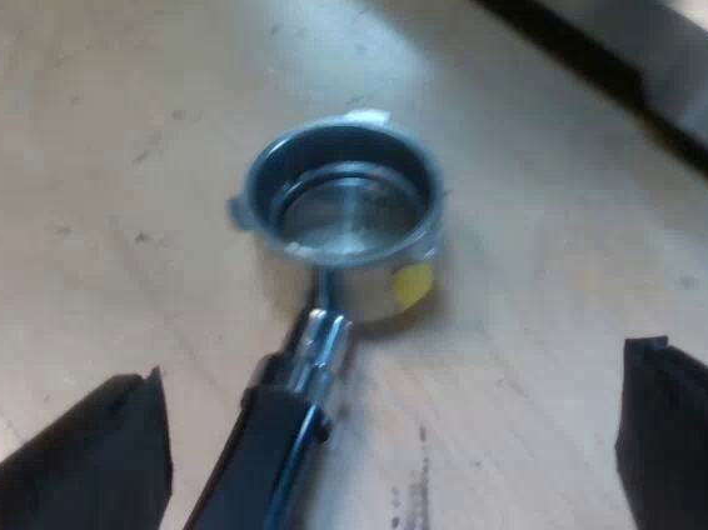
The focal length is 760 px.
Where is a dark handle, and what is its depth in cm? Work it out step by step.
Location: (257, 479)
Edge pixels: (222, 453), (299, 488)
Size in the image = √((299 − 222)² + (488 − 453)²) = 85 px
True size ≈ 2.1 cm
Depth = focal length × true size / size in the image = 760 × 2.1 / 85 = 18.8 cm
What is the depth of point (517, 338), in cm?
23.7
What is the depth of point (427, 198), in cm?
23.0
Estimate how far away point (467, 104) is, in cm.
29.4
